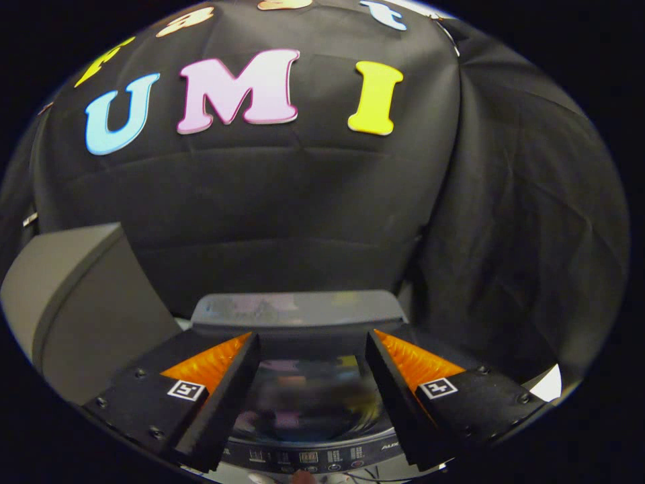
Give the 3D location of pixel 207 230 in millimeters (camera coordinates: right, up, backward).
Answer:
(-327, 41, -567)

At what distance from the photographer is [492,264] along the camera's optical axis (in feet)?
1.78

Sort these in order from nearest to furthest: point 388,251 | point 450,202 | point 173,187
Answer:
1. point 173,187
2. point 450,202
3. point 388,251

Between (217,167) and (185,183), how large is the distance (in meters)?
0.10

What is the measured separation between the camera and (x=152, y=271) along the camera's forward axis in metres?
0.58

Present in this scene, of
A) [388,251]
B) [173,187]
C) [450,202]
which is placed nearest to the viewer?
[173,187]

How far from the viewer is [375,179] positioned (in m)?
0.61

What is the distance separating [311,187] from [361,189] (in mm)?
147

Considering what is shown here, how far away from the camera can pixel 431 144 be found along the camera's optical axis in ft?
1.86

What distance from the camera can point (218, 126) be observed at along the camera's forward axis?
412mm

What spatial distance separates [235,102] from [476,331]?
3.494ft

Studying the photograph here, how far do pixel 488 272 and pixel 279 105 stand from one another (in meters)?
0.80

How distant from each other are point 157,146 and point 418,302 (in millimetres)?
1064

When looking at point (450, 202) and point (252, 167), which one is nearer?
point (252, 167)

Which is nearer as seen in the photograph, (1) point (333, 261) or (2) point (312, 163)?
(2) point (312, 163)

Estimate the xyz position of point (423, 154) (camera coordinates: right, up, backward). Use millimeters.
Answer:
(316, 316, -586)

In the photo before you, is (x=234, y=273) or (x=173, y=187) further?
(x=234, y=273)

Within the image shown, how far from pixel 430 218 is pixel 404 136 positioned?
0.35 metres

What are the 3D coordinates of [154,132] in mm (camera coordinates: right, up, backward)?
(-410, 322, -357)

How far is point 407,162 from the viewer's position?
594 millimetres

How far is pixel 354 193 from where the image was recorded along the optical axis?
0.62 m

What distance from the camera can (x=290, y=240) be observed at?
26.02 inches

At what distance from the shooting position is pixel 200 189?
49.6cm
